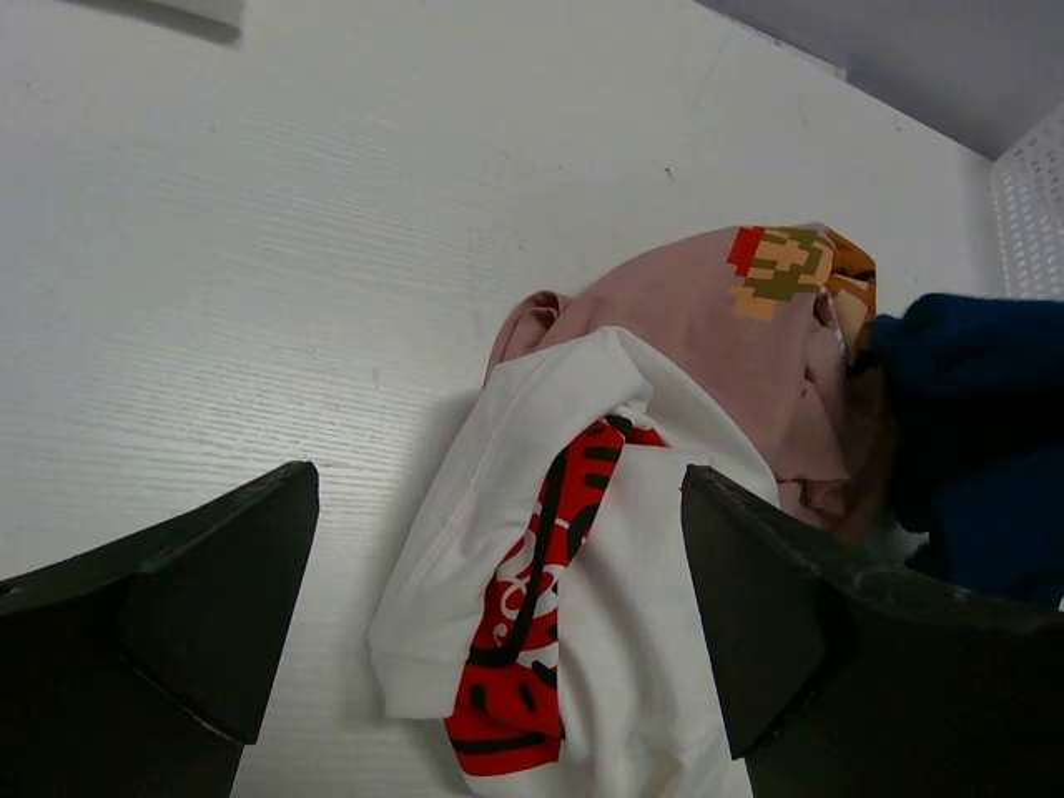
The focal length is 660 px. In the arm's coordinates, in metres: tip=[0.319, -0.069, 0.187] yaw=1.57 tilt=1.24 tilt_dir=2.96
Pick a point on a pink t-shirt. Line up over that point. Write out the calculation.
Pink t-shirt: at (699, 333)
Going straight down, the gripper lands at: (334, 547)
Offset right in the picture ~ 0.179 m
Offset up in the picture ~ 0.121 m
Picture right, in the arm's axes = (cos(yaw), sin(yaw)) = (cos(1.57), sin(1.57)) = (0.001, 1.000)
Picture up, in the arm's axes = (-sin(yaw), cos(yaw)) = (-1.000, 0.001)
Move = offset right * picture right + offset up * picture up = 0.179 * (0.001, 1.000) + 0.121 * (-1.000, 0.001) = (-0.121, 0.179) m
Target = tip + move = (0.319, -0.069) + (-0.121, 0.179) = (0.198, 0.110) m
Distance to move = sqrt((-0.121)**2 + 0.179**2) = 0.216 m
Lined up before the move (within 0.02 m)? 0.216 >= 0.02, so no
